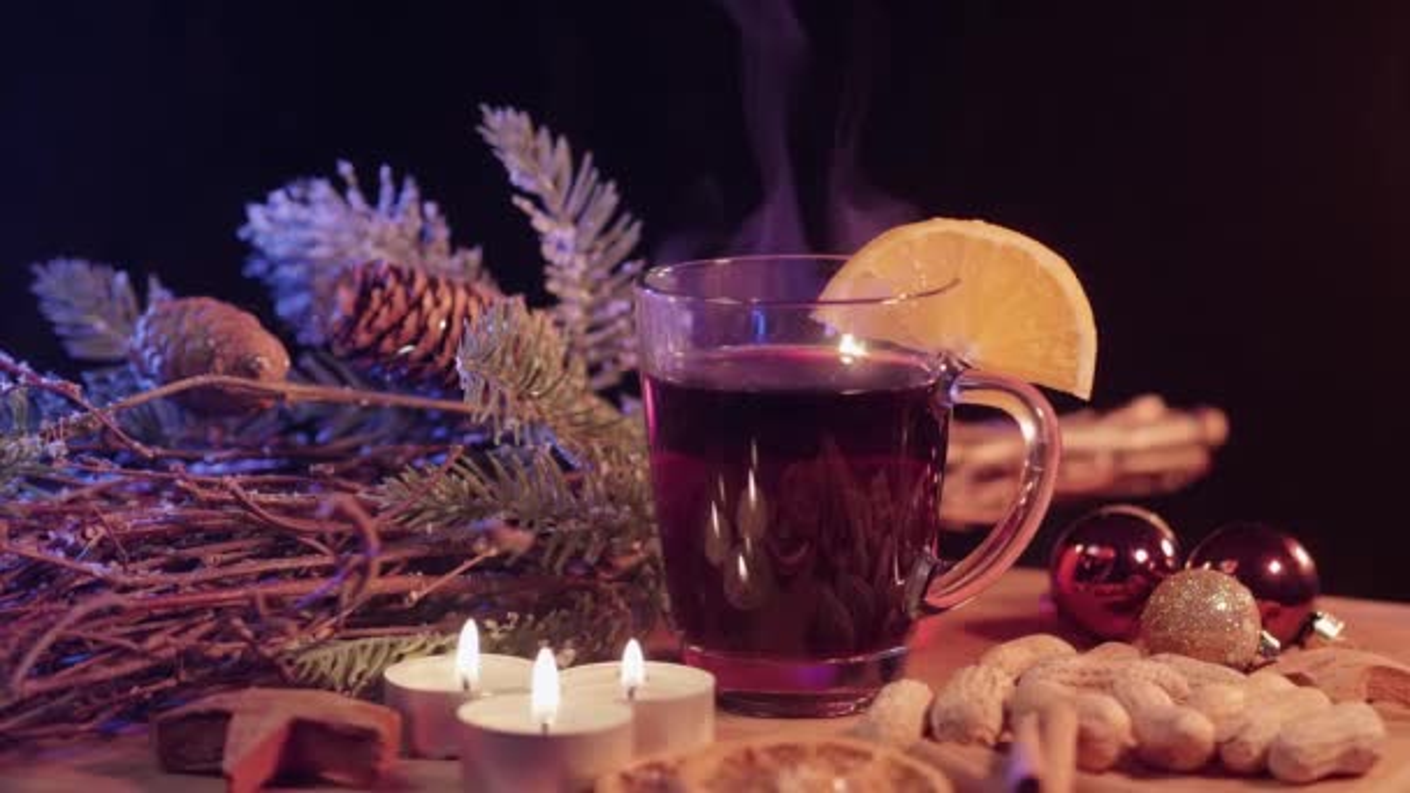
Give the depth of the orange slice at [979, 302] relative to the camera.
30.7 inches.

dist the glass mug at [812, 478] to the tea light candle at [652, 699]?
3.0 inches.

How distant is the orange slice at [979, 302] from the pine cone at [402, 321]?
7.0 inches.

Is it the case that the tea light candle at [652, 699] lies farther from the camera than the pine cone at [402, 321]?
No.

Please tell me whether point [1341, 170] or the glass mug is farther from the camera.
Point [1341, 170].

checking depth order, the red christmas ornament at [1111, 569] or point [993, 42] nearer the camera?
The red christmas ornament at [1111, 569].

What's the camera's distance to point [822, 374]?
29.3 inches.

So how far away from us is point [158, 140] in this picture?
45.6 inches.

